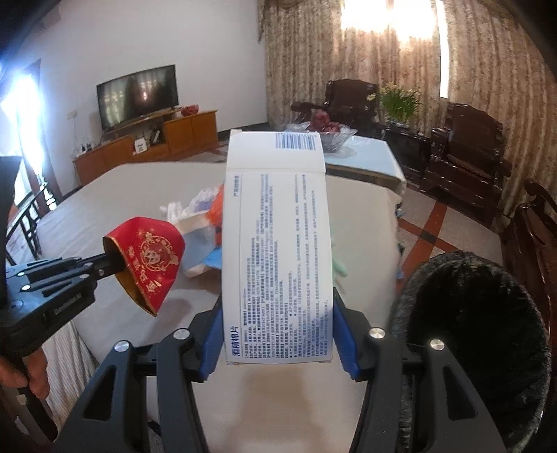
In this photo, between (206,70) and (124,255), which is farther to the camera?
(206,70)

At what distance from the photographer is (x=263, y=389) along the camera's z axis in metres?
0.17

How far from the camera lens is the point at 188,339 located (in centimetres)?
7.1

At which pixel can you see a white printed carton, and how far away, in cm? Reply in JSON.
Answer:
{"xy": [275, 237], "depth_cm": 10.8}

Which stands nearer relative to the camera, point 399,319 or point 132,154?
point 399,319

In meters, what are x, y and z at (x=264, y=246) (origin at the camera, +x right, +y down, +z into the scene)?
(-0.007, 0.004, 0.107)

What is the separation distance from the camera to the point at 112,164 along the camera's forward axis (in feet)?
6.30

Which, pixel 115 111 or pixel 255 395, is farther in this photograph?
pixel 115 111

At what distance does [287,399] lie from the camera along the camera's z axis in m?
0.15

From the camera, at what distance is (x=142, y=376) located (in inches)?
2.32

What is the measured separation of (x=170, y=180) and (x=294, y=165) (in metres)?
0.60

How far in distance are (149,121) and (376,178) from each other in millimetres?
3024

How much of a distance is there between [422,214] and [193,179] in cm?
150.8

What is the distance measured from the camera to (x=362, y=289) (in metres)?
0.25

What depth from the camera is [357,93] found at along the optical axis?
213.2cm

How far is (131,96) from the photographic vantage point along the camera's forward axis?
70.19 inches

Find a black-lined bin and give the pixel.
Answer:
(477,335)

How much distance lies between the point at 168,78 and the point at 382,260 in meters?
3.23

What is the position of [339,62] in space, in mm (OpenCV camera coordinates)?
(857, -2474, 2178)
